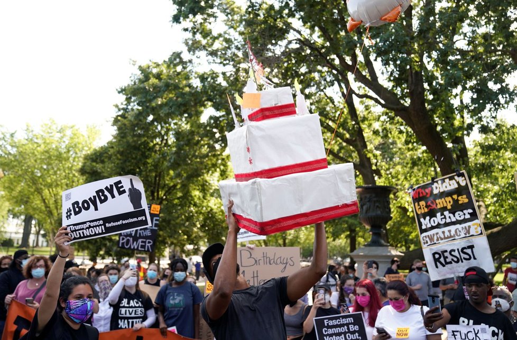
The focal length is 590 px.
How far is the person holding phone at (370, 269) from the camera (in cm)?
1019.5
